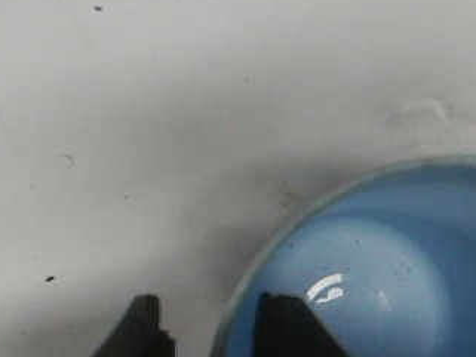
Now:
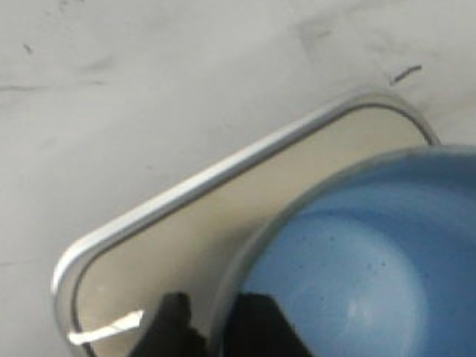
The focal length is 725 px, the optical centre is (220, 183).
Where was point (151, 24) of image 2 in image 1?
out of view
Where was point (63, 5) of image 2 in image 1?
out of view
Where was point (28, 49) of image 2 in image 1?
out of view
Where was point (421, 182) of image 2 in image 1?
moved
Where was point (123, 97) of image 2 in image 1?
out of view
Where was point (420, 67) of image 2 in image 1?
out of view
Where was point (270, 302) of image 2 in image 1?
on the gripper
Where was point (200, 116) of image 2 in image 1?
out of view
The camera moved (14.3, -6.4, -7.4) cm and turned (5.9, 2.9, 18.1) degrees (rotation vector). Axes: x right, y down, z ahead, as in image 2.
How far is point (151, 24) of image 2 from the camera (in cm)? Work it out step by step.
Same point in image 1: out of view, so can't triangulate
Depth ≈ 28.9 cm
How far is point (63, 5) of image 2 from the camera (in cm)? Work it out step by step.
Same point in image 1: out of view, so can't triangulate
Depth ≈ 28.9 cm
